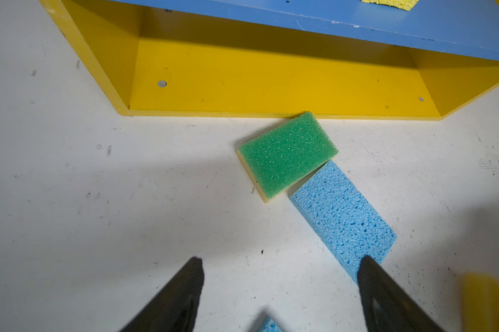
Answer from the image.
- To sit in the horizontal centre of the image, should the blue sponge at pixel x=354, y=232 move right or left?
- left
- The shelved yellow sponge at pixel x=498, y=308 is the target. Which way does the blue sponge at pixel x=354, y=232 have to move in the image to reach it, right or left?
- right
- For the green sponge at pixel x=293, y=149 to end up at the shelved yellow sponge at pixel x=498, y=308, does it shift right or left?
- right
